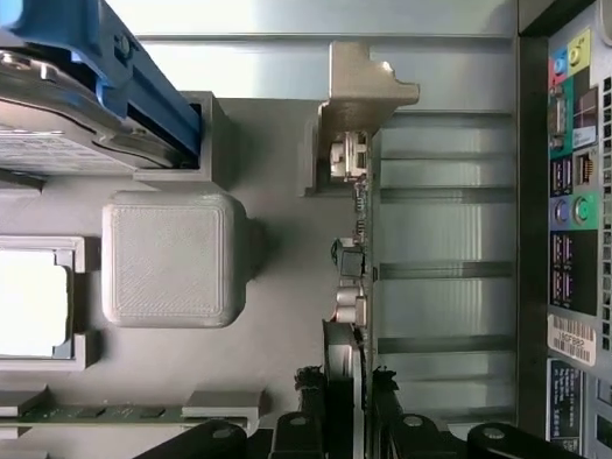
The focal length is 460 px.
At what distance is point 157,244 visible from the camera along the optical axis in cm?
9.6

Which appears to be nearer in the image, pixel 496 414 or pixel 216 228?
pixel 216 228

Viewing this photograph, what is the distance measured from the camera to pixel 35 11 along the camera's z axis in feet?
0.261

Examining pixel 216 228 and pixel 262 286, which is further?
pixel 262 286

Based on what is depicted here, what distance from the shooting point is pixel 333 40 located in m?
0.242

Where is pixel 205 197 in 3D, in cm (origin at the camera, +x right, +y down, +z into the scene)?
(-2.1, -0.7, 9.7)

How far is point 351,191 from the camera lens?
0.232m

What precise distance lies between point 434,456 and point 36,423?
19.7cm

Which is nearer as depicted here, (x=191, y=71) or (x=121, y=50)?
(x=121, y=50)

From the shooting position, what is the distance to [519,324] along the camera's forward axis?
0.226m

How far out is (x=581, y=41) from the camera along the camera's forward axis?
0.199 m

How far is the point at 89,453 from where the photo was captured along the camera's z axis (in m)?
0.231

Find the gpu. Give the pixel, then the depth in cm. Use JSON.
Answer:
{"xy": [345, 345], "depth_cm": 14.1}

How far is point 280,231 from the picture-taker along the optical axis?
0.237 metres

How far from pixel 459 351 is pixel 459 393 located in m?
0.023

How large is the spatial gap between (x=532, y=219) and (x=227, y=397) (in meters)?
0.175

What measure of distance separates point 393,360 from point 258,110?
5.84 inches

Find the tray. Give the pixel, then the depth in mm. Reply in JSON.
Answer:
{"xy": [275, 316], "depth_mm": 236}

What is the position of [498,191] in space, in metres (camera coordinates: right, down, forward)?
(0.101, -0.020, 0.238)
